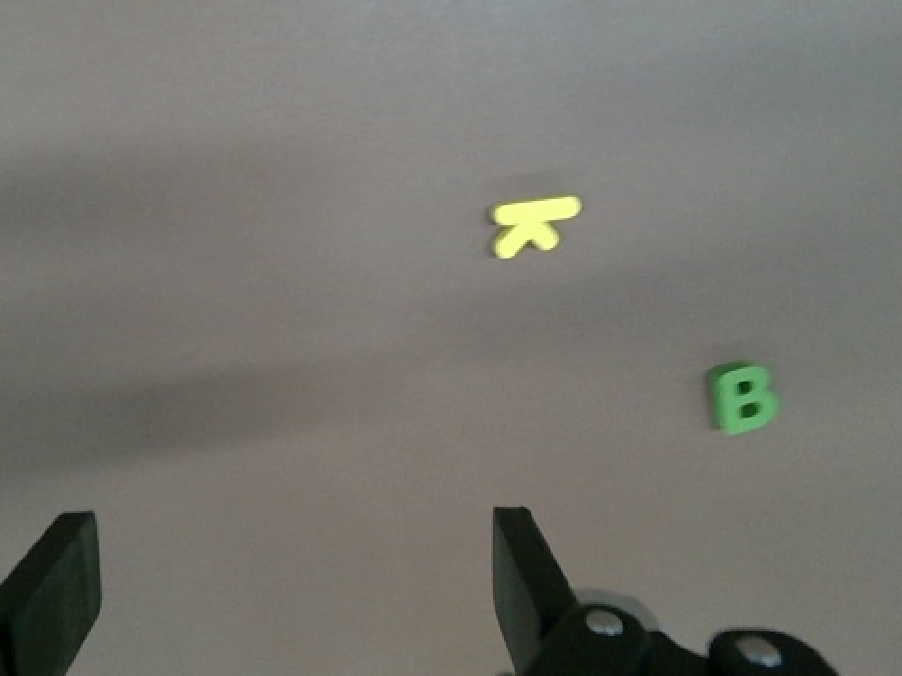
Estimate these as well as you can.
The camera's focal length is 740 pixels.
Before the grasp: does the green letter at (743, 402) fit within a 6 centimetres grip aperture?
yes

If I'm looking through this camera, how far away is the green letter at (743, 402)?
31.9 centimetres

